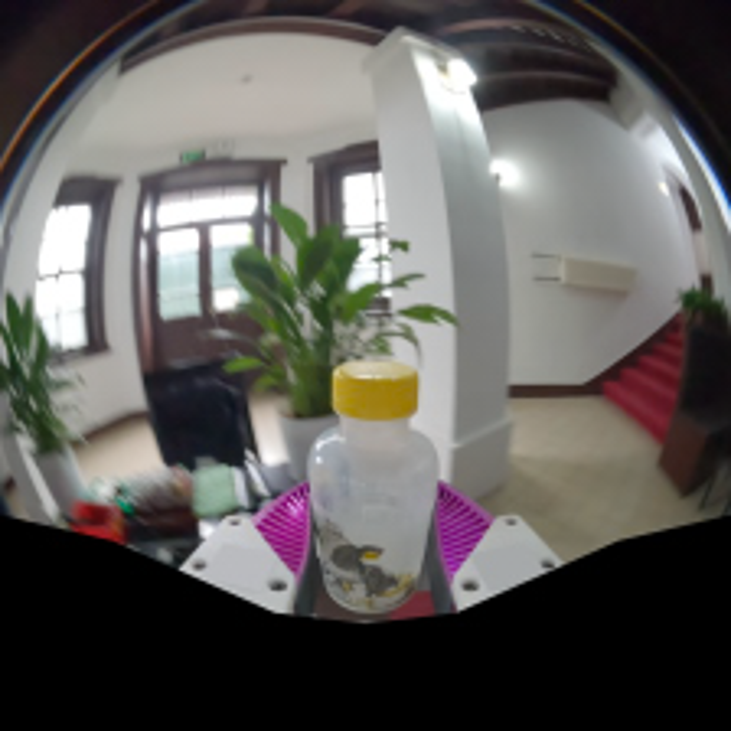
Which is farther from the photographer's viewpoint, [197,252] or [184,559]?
[197,252]

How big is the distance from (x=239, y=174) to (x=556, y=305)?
4169 millimetres

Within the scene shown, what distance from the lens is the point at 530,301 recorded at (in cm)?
265.8

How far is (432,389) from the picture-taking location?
1297mm

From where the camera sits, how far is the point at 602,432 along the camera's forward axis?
1713mm

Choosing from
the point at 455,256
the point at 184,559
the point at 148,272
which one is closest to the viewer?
the point at 184,559

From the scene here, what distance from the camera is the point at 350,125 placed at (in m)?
2.705

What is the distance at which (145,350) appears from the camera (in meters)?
2.592

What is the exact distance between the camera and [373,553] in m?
0.097

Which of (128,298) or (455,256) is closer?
(455,256)

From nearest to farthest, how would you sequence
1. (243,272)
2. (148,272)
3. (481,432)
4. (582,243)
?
(243,272)
(481,432)
(582,243)
(148,272)

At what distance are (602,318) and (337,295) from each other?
10.398ft

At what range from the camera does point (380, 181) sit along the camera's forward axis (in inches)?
121.39

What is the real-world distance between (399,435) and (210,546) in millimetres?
81

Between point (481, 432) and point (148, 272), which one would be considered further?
point (148, 272)

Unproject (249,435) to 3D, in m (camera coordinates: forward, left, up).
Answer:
(0.994, 0.442, -0.268)

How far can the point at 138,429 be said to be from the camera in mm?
2278

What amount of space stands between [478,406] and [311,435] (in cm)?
100.3

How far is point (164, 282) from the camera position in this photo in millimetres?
2797

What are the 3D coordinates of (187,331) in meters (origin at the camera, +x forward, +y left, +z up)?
(3.078, 2.261, 0.422)

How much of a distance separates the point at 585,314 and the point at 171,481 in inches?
136.48

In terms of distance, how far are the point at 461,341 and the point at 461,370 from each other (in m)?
0.129

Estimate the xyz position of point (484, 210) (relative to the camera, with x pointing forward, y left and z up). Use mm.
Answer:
(1157, -574, 751)
